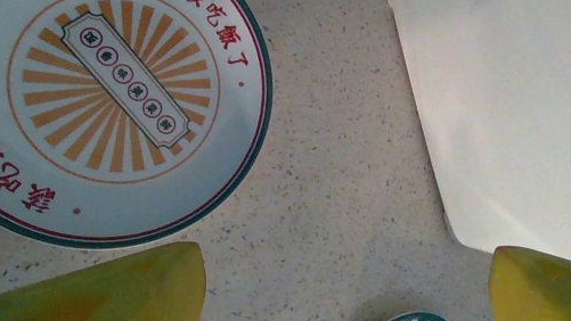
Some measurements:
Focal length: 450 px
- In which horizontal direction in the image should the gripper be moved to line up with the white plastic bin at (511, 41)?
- right
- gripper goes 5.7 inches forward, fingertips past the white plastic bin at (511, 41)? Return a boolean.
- false
